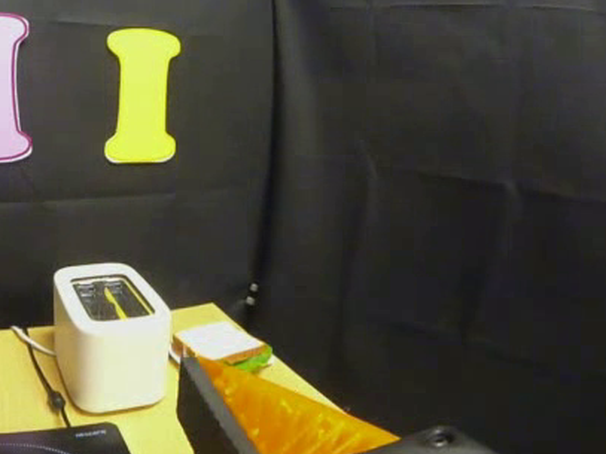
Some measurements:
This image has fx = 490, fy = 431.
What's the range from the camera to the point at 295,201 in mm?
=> About 1179 millimeters.
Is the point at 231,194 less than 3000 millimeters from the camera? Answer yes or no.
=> Yes.
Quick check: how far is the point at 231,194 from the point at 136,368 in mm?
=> About 660 millimeters.
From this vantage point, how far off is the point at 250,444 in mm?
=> About 103 millimeters.
